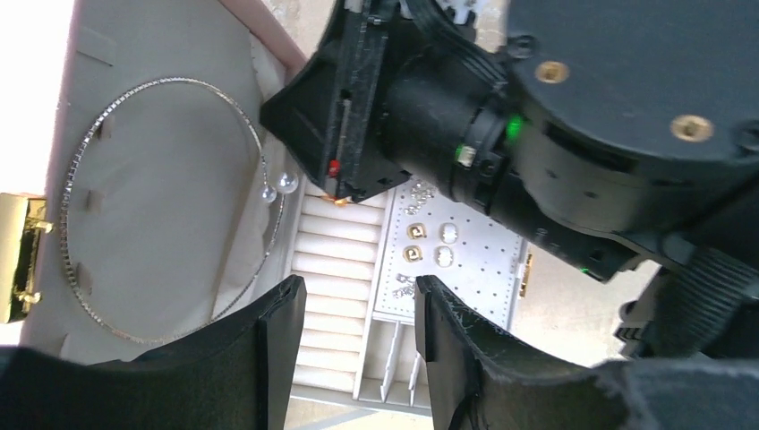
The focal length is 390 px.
1. How far is the pearl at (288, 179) from the fingertips along the camera's axes (x right, y down, z forward)? Express x, y, z in inches as the signed offset from the fingertips to it.
(-2.3, -2.0, 4.5)
2. camera frame (x right, y down, z forward): where is the gold clasp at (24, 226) relative to the fingertip point, in inches?
(-3.2, -0.9, -2.1)
